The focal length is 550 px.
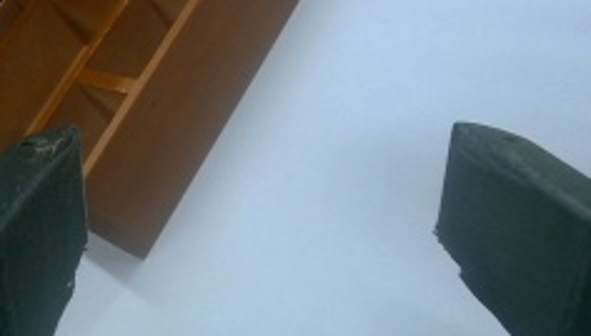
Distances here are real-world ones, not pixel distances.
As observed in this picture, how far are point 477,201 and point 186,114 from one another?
177mm

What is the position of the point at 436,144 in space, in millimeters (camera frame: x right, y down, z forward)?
(51, -9, 206)

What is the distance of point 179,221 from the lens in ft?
0.821

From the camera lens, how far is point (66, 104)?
26.8 cm

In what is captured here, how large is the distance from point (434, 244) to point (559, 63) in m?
0.077

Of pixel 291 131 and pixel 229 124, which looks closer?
pixel 291 131

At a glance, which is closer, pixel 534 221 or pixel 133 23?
pixel 534 221

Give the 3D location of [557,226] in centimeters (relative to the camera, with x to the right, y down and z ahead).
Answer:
(3.5, 0.8, 7.9)

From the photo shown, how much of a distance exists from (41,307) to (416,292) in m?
0.128

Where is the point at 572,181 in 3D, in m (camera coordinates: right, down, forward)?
(0.039, 0.002, 0.083)

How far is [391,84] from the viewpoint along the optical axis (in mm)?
232

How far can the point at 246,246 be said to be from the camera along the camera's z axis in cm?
22.3

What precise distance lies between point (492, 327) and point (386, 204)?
0.055 m

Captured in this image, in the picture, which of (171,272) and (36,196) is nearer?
(36,196)

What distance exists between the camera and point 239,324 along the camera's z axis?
205 mm

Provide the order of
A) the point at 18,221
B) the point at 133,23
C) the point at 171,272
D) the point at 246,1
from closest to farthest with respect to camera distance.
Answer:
1. the point at 18,221
2. the point at 171,272
3. the point at 246,1
4. the point at 133,23

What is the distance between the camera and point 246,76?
0.900 ft

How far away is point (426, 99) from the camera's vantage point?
0.219 metres

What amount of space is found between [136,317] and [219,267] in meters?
0.046

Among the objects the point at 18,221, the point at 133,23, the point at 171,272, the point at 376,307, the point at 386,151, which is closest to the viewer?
the point at 18,221

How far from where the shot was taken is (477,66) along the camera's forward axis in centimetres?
21.6

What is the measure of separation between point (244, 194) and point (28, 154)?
0.509ft

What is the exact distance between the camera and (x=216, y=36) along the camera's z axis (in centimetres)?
25.4
